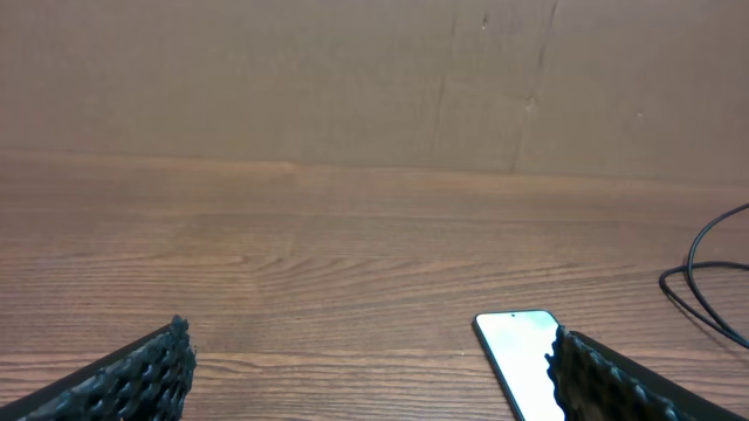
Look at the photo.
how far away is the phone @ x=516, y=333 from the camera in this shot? Approx. 32.2 centimetres.
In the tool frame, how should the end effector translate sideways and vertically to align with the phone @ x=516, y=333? Right 12.0 centimetres, then down 16.4 centimetres.
